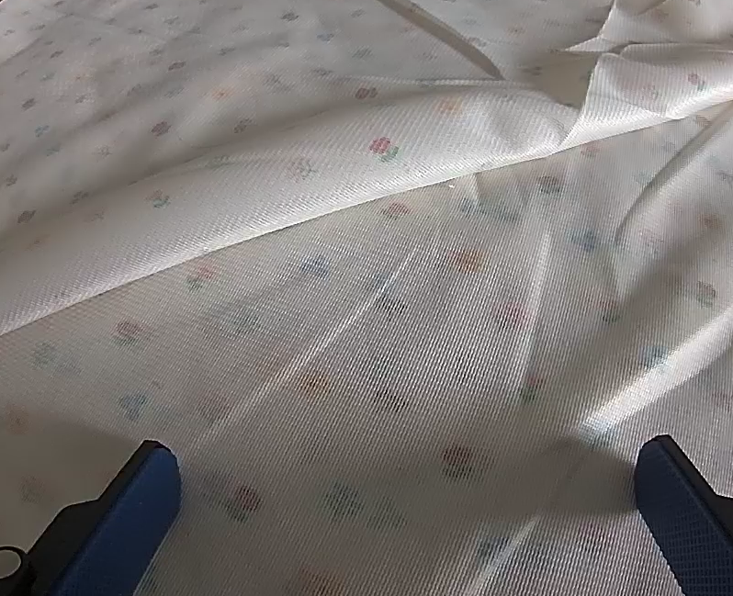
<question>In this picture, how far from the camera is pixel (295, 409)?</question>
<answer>Approximately 4.9in.</answer>
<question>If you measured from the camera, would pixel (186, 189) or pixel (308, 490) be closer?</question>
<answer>Pixel (308, 490).</answer>
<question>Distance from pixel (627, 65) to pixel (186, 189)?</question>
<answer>Approximately 6.1in.</answer>
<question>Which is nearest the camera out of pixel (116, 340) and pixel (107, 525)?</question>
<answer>Pixel (107, 525).</answer>
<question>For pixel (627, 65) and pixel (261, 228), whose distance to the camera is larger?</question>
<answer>Pixel (627, 65).</answer>
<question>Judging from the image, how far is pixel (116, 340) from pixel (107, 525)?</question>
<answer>Approximately 2.5in.</answer>
